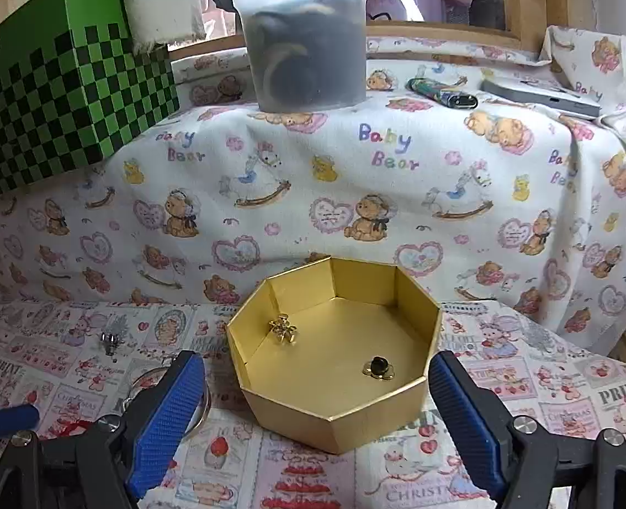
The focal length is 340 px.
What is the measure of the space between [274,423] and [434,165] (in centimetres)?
17.3

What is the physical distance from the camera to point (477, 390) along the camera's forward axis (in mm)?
83

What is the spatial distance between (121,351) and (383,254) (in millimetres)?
218

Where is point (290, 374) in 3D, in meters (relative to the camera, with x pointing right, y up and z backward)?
(-0.015, -0.077, -0.207)

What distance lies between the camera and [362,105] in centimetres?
20.3

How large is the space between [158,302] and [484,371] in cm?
27.1

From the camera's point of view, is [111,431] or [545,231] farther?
[545,231]

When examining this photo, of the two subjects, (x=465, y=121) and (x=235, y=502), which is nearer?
(x=235, y=502)

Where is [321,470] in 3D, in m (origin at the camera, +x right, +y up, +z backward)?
(0.004, -0.114, -0.152)

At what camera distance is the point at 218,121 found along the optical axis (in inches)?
7.82

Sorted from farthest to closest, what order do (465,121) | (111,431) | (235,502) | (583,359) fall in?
(583,359), (465,121), (235,502), (111,431)

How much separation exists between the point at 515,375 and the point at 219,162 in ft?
0.788

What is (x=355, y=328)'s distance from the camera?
0.763 feet

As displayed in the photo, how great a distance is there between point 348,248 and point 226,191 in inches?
3.62

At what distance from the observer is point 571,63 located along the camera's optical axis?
8.05 inches

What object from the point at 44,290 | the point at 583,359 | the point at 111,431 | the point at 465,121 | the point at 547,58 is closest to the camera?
the point at 111,431

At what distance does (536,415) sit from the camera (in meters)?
0.159

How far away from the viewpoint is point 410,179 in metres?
0.196

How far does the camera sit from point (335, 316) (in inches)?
9.61

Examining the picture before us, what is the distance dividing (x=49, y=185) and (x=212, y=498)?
261mm

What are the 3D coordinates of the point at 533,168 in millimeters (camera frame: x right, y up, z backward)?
(145, 58, -184)

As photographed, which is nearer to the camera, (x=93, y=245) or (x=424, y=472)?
(x=424, y=472)

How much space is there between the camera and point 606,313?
0.783 feet
